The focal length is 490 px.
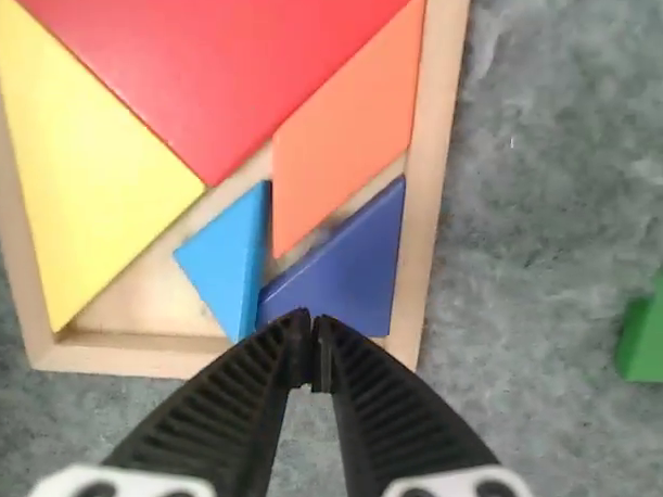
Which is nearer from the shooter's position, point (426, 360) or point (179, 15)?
point (179, 15)

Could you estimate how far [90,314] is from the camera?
6.41 inches

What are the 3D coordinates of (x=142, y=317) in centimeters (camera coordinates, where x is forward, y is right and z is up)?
(16.3, -6.2, -2.3)

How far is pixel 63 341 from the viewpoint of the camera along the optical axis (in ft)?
0.530

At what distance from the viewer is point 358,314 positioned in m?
0.153

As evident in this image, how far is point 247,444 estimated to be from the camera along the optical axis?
84 mm

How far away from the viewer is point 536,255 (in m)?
0.150

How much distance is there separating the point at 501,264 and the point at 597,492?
0.108m

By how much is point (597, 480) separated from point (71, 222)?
205mm

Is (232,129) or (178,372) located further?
(178,372)

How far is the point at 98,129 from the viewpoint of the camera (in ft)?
0.435

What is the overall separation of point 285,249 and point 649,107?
10.6 cm

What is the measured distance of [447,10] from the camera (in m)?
0.118

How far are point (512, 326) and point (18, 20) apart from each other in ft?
0.538

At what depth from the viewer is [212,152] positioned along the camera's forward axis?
13.3 centimetres

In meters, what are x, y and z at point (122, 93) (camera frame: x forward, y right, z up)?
(0.129, -0.055, 0.040)

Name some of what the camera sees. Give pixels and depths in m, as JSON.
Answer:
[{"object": "square wooden tray", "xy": [435, 151], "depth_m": 0.132}, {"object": "small light-blue triangle", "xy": [231, 260], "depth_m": 0.142}, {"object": "large yellow triangle", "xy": [89, 195], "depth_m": 0.140}, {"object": "dark-blue triangle", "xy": [348, 275], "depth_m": 0.148}, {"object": "large red triangle", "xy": [208, 64], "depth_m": 0.125}]
